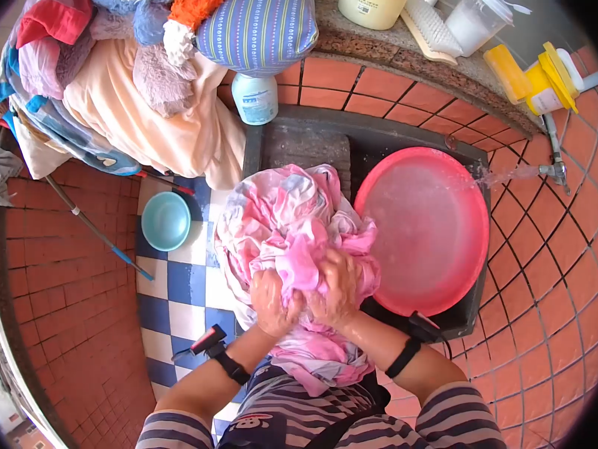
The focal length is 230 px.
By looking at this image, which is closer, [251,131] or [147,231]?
[251,131]

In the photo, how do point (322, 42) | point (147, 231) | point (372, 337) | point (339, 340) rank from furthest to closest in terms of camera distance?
point (147, 231)
point (339, 340)
point (372, 337)
point (322, 42)

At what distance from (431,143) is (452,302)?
1.412 feet

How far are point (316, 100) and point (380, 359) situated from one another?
0.526 metres

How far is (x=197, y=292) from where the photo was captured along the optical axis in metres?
1.183

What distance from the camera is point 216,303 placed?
1175 mm

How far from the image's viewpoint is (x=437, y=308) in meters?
0.514

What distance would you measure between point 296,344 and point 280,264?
15.8 cm

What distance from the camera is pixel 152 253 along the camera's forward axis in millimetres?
1200

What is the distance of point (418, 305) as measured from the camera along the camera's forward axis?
1.720 feet

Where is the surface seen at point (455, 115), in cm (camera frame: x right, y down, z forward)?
(36.6, -24.9, 39.3)

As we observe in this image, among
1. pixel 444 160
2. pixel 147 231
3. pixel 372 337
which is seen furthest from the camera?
pixel 147 231

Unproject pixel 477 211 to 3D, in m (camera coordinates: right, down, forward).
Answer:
(0.519, -0.037, 0.512)

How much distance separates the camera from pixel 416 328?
0.325m

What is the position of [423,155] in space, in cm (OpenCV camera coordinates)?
(33.2, -18.0, 52.5)

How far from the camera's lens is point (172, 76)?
0.777 feet

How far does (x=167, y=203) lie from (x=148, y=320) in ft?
2.378

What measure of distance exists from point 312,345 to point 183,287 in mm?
1056

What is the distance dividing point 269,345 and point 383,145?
514 millimetres

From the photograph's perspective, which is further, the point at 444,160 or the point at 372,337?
the point at 444,160

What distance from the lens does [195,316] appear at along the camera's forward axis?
1.647 metres

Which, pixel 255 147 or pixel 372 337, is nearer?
pixel 372 337

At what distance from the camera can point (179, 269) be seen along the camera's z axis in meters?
1.169
